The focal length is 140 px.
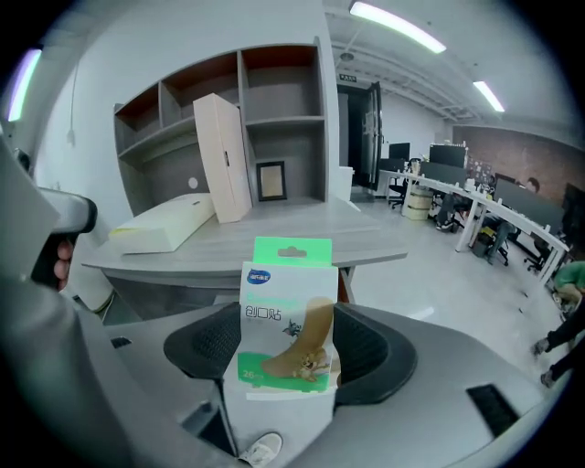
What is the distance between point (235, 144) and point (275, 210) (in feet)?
0.727

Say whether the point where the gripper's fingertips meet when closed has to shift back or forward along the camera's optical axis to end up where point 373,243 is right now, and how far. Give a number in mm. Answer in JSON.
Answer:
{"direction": "forward", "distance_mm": 113}

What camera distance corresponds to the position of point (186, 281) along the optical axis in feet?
0.623

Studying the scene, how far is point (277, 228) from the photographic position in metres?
0.300

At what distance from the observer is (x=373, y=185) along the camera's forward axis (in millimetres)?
2516

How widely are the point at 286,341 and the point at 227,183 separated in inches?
13.31

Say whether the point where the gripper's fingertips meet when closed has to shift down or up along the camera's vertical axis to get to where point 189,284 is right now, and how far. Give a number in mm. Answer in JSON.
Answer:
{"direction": "down", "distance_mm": 34}

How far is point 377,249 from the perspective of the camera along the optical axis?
0.202 metres

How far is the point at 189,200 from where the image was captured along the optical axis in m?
0.382

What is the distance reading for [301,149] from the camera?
0.491 m

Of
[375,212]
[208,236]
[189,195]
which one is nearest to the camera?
[208,236]

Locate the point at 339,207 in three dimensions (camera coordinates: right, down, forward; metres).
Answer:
(0.143, -0.076, 0.400)

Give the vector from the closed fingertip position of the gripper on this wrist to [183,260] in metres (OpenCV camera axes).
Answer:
(-0.189, -0.005, 0.102)

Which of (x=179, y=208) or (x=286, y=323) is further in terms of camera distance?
(x=179, y=208)

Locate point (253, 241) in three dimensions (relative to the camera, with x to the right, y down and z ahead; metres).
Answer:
(-0.072, 0.016, 0.254)

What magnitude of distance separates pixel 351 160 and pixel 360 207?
1.208 m

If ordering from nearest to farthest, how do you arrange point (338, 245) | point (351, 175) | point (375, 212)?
point (338, 245)
point (351, 175)
point (375, 212)

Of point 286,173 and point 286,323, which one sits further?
point 286,173

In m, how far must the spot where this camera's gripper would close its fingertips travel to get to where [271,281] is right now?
0.027

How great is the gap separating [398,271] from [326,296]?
52.40 inches

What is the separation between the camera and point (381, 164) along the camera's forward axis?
2.407 m

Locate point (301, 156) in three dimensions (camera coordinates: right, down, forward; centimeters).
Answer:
(3.6, -30.3, 50.4)

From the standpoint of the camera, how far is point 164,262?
20.2cm

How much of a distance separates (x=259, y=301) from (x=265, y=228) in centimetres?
22.7

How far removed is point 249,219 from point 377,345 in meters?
0.360

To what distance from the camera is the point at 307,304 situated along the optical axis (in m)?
0.083

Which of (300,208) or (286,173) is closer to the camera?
(300,208)
